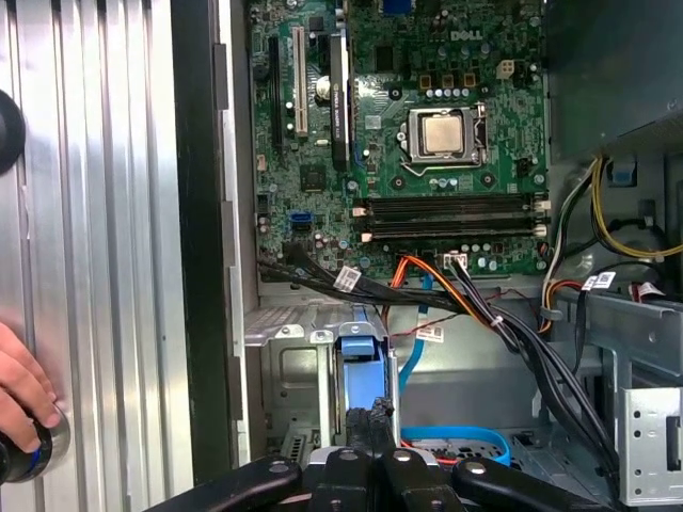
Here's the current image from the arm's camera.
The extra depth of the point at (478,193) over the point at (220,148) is 150 millimeters.
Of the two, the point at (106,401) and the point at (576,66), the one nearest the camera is the point at (576,66).
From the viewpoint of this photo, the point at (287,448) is 341 millimeters away.
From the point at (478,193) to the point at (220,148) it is 229 millimeters.
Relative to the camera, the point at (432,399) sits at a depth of 376 millimeters.
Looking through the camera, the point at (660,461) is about 213 millimeters away.
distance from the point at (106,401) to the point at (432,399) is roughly 295 millimeters
